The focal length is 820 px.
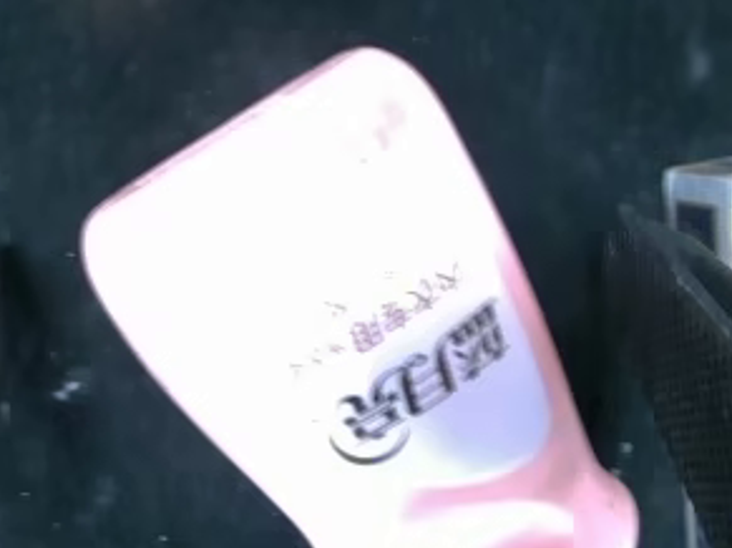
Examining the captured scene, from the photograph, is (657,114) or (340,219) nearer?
(340,219)

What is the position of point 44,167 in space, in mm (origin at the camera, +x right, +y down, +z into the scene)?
(-49, -16, 118)

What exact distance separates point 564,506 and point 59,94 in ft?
0.317

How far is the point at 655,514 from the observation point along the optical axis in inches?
6.25

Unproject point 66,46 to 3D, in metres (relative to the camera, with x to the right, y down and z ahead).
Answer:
(-0.045, -0.034, 0.116)

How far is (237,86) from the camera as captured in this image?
4.89 inches

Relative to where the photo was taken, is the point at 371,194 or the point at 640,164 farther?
the point at 640,164

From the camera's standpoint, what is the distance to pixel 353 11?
12.7cm

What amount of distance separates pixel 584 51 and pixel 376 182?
55 mm

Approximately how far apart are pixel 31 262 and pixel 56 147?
0.018 m

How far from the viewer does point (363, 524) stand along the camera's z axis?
116 millimetres

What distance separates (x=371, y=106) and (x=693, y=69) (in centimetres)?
6.9

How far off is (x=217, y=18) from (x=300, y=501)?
72mm

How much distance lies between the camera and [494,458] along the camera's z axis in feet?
0.387

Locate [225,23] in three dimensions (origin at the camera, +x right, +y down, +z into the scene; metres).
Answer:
(-0.022, -0.038, 0.122)

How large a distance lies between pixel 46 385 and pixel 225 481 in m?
0.034

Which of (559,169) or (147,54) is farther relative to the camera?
(559,169)

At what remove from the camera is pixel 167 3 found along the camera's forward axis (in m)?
0.119

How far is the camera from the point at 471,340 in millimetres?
113

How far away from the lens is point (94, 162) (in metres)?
0.120

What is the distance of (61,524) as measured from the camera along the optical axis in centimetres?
12.7
